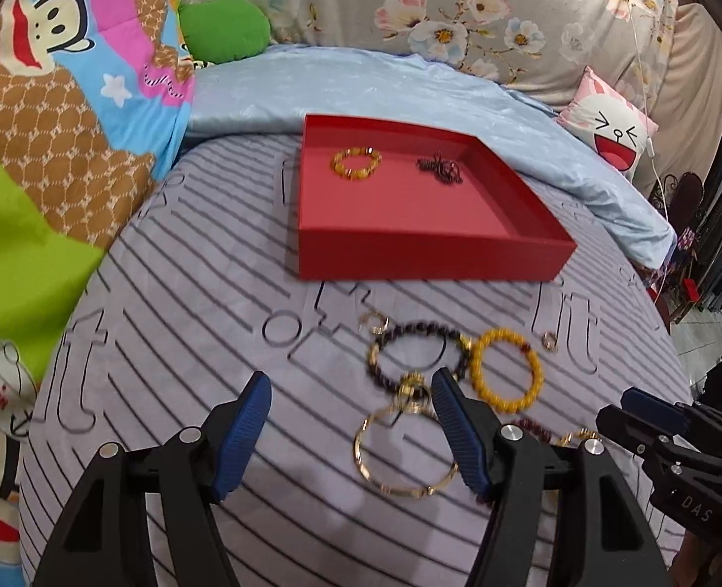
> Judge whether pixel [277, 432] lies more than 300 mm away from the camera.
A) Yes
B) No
B)
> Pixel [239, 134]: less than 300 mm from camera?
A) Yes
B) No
B)
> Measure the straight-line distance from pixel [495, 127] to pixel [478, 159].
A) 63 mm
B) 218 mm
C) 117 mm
B)
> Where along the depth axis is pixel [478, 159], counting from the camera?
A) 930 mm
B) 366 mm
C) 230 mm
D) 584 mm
B)
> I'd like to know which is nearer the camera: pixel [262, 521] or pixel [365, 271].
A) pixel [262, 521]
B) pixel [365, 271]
A)
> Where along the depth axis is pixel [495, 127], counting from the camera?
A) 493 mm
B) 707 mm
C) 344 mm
A)
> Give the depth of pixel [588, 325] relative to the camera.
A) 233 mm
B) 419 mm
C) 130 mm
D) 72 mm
A)
